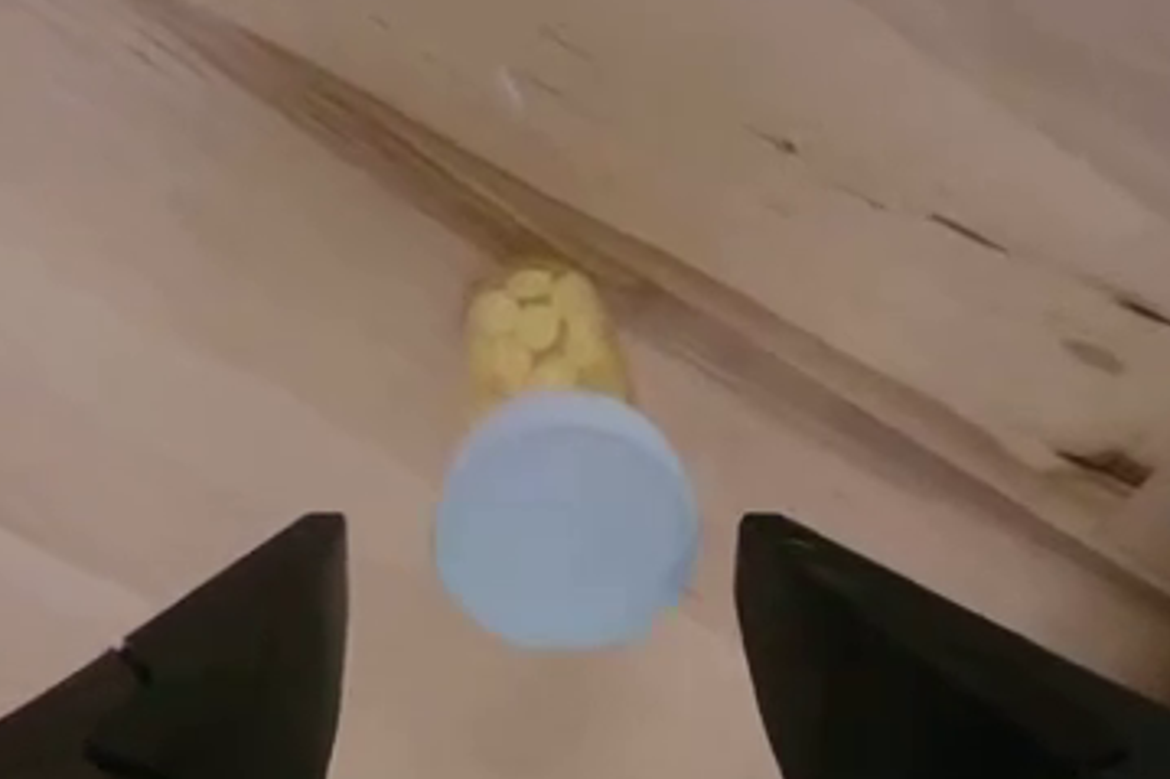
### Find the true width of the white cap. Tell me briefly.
It's about 2.5 cm across.

